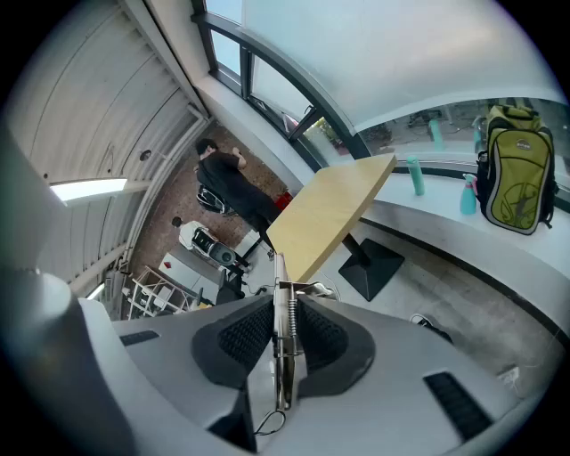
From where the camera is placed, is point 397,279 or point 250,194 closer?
point 397,279

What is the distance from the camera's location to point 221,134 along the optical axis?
235.6 cm

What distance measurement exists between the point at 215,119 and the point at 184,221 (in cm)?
235.3

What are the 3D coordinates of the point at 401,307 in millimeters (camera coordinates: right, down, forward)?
(724, 505, 616)

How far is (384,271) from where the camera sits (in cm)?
83.8

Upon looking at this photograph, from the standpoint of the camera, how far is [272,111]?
1.471 meters

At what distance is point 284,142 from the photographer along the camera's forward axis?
1698 millimetres

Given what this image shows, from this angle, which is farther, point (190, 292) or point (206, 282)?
point (190, 292)

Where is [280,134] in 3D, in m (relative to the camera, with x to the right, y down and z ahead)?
(-0.070, -1.292, 1.638)

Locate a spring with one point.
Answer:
[292,319]

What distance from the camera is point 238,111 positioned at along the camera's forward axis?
1417mm

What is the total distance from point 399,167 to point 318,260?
0.933 meters

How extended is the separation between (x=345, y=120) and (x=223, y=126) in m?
2.656

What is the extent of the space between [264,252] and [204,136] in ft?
9.074

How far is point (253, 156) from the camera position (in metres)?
2.674

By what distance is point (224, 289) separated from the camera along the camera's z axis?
137.0 centimetres

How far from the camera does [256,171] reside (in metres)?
2.780

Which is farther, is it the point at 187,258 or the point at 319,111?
the point at 187,258
